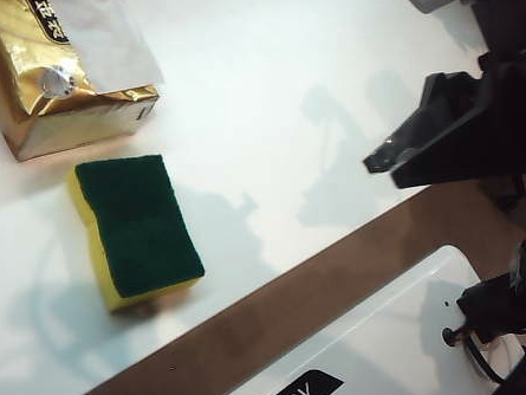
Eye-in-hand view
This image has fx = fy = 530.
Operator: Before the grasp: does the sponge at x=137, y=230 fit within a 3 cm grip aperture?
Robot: no
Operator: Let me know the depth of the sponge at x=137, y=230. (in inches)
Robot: about 15.3 in
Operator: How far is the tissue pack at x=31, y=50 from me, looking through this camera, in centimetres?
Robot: about 35.8 cm
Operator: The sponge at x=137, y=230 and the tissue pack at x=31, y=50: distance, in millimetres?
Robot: about 139 mm
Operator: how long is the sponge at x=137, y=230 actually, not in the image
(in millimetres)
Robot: about 104 mm
